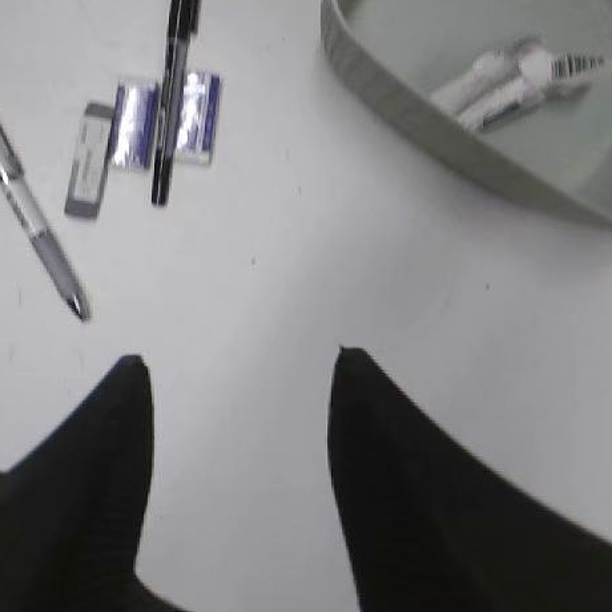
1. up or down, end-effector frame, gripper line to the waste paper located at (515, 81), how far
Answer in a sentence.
Jog 0.021 m up.
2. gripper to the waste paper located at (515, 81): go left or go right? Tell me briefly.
Confirmed: right.
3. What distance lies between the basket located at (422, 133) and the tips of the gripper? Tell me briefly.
0.242 m from the fingertips.
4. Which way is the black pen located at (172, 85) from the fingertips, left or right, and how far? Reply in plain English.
0.033 m to the left to line up with the black pen located at (172, 85).
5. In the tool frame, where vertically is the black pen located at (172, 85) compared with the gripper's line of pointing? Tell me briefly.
About 0.019 m up.
